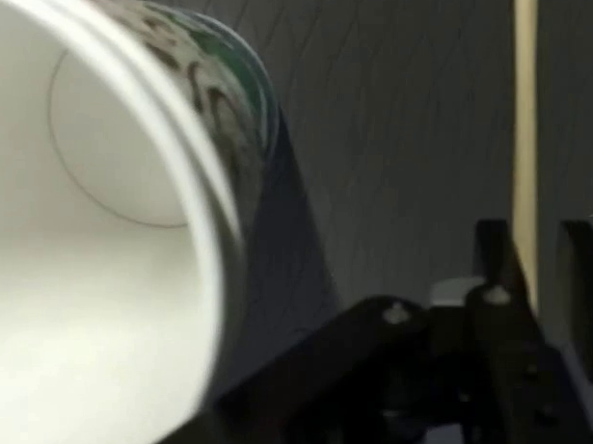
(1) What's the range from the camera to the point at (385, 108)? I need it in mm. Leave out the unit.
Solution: 205
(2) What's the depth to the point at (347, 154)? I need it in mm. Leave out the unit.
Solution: 212
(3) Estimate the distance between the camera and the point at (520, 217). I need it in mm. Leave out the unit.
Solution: 208
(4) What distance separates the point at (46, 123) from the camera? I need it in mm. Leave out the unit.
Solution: 192
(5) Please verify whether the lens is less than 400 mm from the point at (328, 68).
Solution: yes
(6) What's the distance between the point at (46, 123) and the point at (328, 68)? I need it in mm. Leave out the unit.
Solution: 76
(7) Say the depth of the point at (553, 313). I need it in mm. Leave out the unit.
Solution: 219
